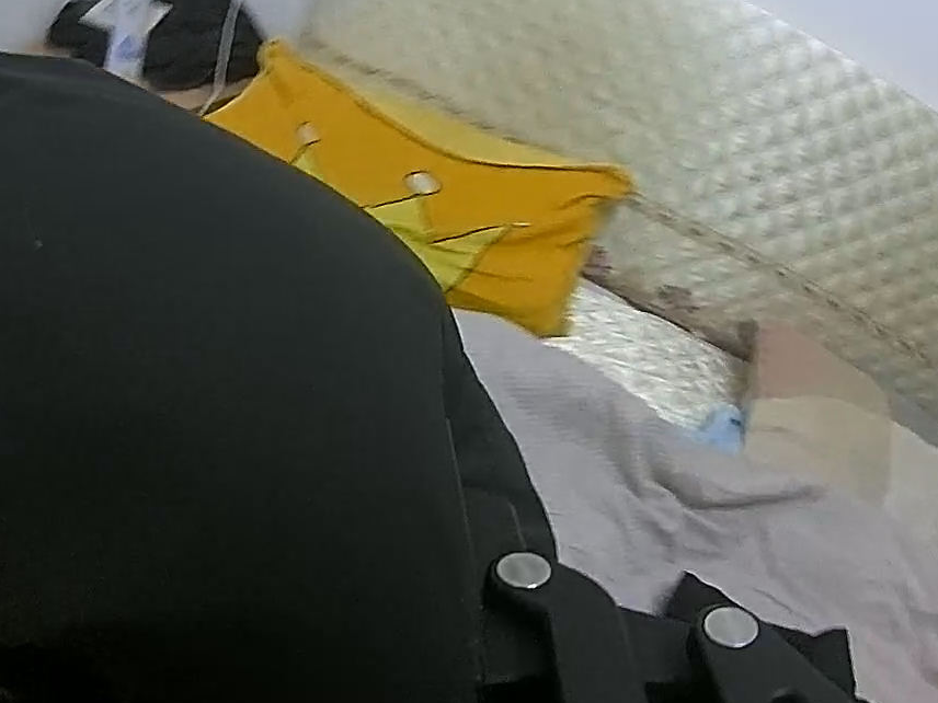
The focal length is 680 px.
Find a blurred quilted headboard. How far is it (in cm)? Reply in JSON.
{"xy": [778, 202], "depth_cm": 90.1}
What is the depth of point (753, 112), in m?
0.876
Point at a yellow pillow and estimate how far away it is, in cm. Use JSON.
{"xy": [449, 212], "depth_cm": 89.2}
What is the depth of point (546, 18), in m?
0.950
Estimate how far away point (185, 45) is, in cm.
112.8
